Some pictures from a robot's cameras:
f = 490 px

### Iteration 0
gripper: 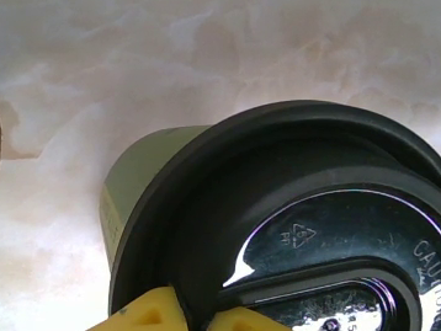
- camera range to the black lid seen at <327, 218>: 10 centimetres
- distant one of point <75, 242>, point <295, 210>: Point <75, 242>
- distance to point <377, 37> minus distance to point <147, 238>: 14 centimetres
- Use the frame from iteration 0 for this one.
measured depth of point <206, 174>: 10 centimetres

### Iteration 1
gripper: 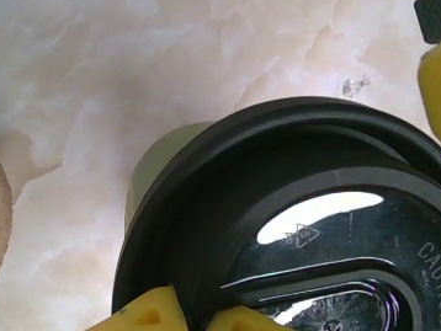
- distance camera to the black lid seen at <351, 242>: 10 centimetres

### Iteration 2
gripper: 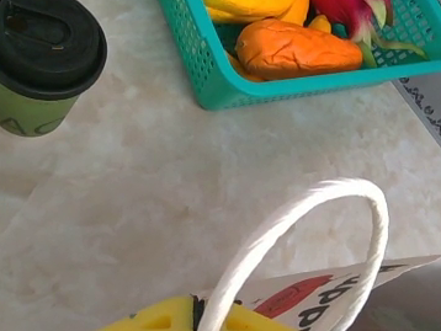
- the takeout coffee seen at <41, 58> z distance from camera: 31 centimetres

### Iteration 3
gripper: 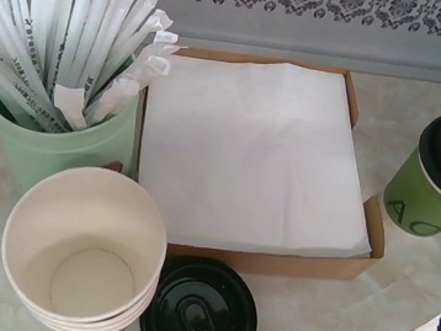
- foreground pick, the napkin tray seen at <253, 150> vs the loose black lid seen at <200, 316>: The loose black lid
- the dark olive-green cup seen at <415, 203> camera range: 43 centimetres
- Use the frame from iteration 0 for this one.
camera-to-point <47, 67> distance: 19 centimetres

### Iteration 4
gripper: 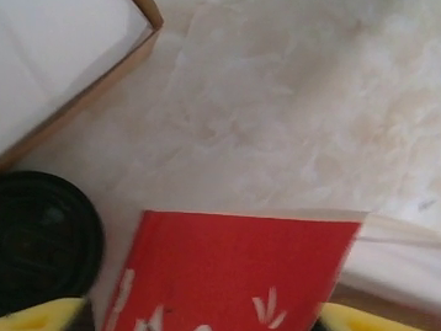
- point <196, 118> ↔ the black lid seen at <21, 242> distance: 14 centimetres
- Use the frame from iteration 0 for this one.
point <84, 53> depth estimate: 19 centimetres
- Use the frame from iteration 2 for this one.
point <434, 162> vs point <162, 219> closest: Point <162, 219>
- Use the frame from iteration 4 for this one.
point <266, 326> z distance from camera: 11 centimetres
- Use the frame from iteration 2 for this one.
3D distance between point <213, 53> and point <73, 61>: 13 centimetres
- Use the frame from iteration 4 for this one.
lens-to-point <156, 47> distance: 34 centimetres
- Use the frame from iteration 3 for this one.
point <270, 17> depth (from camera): 57 centimetres
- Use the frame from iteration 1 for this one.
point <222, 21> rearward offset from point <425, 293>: 11 centimetres
